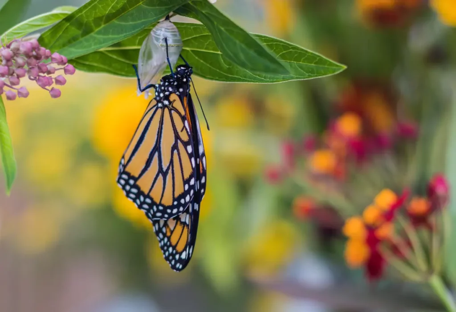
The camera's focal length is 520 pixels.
Grasp planning: width of the monarch butterfly? [cm] Reply in plain English.
I'd estimate 3.0 cm.
Let me know the length of the monarch butterfly. [cm] Reply in plain English.
I'd guess 7.0 cm.
Estimate the translucent chrysalis shell's real width, not how big it looks in the image. [cm] Reply in plain English.
Close to 1.1 cm.
What's the biggest dimension of the orange flower cluster @ (384, 226)? [cm] Reply in plain English.
My estimate is 5.6 cm.
need distance the green leaf @ (210, 59) to the monarch butterfly @ (168, 166)
[cm] Reply in plain English.
approx 5.4 cm
